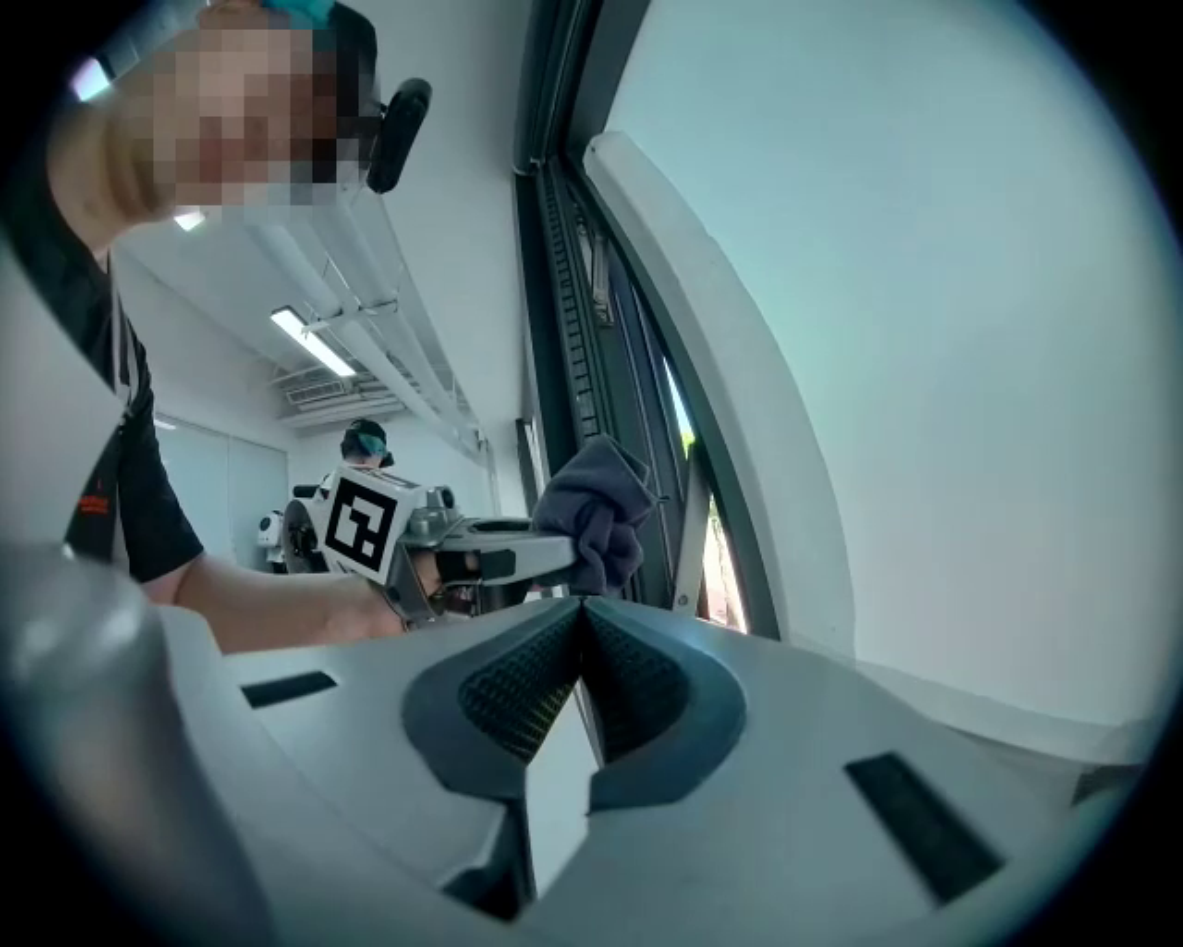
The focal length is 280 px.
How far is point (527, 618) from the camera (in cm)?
8.3
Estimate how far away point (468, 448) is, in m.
2.536
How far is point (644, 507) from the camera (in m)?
0.197
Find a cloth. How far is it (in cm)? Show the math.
Pixel: (596, 504)
Edges: (553, 477), (640, 559)
Size in the image = sqrt((640 - 553)^2 + (559 - 477)^2) = 120 px
Actual size: about 8.8 cm
Depth = focal length * actual size / size in the image = 280 * 8.8 / 120 = 20.5 cm
